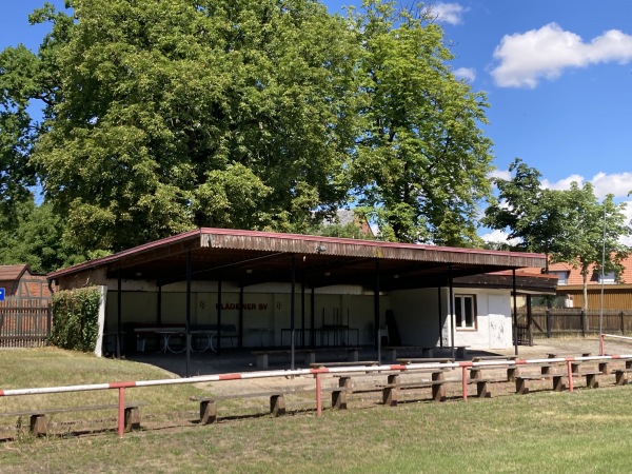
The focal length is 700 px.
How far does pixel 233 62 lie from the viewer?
25.0 meters

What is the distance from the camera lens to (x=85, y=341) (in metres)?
20.6

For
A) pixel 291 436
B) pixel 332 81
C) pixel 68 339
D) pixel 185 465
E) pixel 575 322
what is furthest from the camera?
pixel 575 322

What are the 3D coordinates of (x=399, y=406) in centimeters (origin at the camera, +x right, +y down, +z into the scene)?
(155, 313, 1304)

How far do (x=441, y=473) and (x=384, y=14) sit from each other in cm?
3018

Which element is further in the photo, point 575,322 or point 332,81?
point 575,322

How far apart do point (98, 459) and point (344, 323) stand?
1972 cm

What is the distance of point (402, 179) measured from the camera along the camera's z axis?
3244 cm

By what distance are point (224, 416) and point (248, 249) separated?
3.72 meters

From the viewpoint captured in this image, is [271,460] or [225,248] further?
[225,248]

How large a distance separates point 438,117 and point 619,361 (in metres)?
15.1

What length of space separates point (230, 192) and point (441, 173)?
12.6 m

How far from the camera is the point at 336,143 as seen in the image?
28828 millimetres

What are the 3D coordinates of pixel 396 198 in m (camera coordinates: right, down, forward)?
(3.76, -1.80, 32.84)

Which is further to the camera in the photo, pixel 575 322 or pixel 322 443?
pixel 575 322

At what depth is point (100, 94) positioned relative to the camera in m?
24.7

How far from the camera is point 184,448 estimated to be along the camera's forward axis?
9305mm

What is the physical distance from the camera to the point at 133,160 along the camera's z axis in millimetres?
22750

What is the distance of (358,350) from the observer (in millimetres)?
21547

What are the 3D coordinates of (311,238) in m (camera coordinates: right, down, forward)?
(-0.10, 0.03, 15.02)

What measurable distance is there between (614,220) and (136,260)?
31457 millimetres

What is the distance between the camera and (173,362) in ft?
62.1

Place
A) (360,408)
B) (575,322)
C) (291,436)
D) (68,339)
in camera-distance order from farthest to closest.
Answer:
(575,322), (68,339), (360,408), (291,436)
